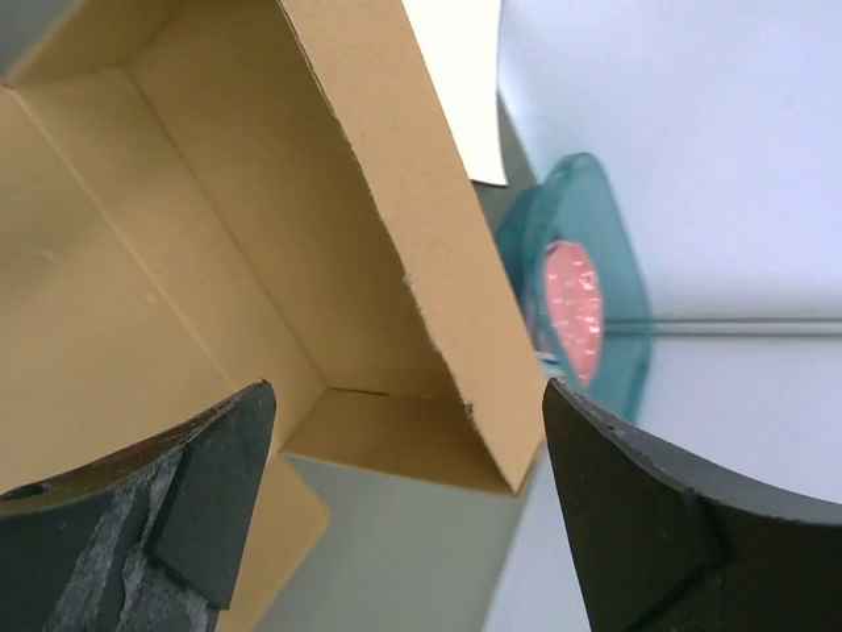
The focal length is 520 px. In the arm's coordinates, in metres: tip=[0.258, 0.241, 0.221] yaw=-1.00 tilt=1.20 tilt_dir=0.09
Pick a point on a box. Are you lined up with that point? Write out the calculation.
Box: at (238, 203)
Spot straight below the gripper: (123, 378)
Error right in the picture ≈ 0.045 m
Error up in the picture ≈ 0.104 m
Picture right, in the arm's axes = (cos(yaw), sin(yaw)) = (cos(-1.00), sin(-1.00)) = (0.540, -0.841)
Picture up, in the arm's axes = (-sin(yaw), cos(yaw)) = (0.841, 0.540)
Move = error right × picture right + error up × picture up = 0.045 × (0.540, -0.841) + 0.104 × (0.841, 0.540) = (0.112, 0.018) m
Target = tip + move = (0.258, 0.241) + (0.112, 0.018) = (0.370, 0.259) m
Distance to move = √(0.112² + 0.018²) = 0.113 m
Lined up (within 0.02 m)? 0.113 ≥ 0.02, so no
